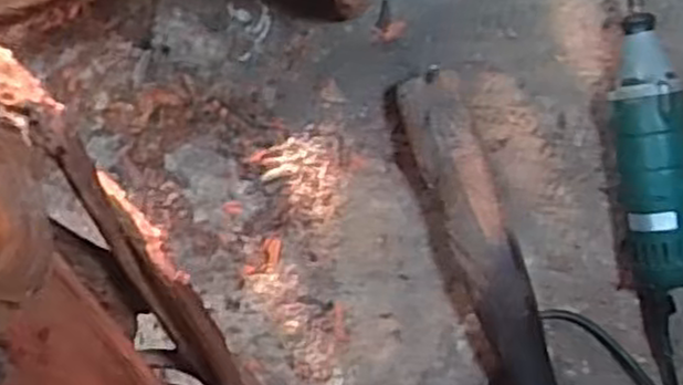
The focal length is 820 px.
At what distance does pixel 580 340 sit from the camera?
61.4cm

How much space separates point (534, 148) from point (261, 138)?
0.20 m

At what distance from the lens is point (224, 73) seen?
0.61 metres

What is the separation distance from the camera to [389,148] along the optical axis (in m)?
0.61

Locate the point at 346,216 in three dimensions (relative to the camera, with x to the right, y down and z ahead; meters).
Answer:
(0.005, 0.018, 0.616)

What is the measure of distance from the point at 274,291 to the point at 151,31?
207 mm

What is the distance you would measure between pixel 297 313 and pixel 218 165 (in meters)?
0.12

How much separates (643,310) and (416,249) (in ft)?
0.59

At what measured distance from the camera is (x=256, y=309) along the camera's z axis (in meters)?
0.62

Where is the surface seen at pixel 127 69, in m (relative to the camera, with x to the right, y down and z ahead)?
(-0.152, -0.088, 0.615)

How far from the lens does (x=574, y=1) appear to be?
0.60 meters

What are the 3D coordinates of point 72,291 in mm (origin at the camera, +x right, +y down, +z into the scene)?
(-102, 38, 327)

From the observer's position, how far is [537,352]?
1.902ft

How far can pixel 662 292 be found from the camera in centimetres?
58.3

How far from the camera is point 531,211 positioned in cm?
60.5

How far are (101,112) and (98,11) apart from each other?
7.1 centimetres

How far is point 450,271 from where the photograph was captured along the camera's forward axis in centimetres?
61.6

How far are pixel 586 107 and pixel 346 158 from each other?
18.2 cm
